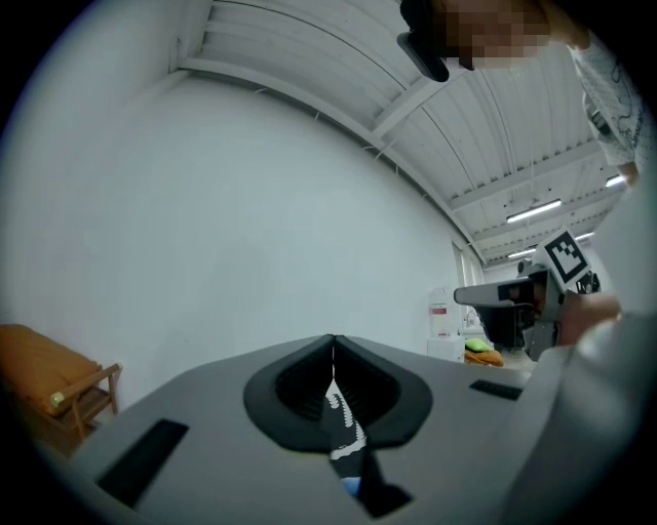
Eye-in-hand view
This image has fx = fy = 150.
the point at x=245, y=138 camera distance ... 74 centimetres.
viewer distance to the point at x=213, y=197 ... 59 centimetres.
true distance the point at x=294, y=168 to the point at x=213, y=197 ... 52 centimetres.
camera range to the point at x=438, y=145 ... 134 centimetres.
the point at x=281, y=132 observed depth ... 91 centimetres.
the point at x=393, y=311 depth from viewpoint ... 108 centimetres.
